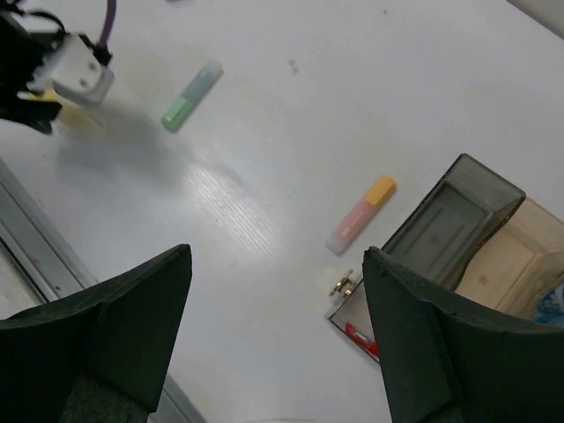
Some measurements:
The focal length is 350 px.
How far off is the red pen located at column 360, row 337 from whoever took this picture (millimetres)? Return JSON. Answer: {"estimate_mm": 389}
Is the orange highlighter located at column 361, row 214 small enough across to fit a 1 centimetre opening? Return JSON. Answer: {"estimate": false}
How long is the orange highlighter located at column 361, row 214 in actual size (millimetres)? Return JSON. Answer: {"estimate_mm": 116}
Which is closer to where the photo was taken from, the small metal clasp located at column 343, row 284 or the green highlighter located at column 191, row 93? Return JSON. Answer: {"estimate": "small metal clasp"}
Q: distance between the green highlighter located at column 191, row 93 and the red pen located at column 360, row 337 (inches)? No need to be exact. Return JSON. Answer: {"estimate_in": 15}
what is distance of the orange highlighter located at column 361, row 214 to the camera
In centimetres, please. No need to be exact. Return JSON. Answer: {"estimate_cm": 42}
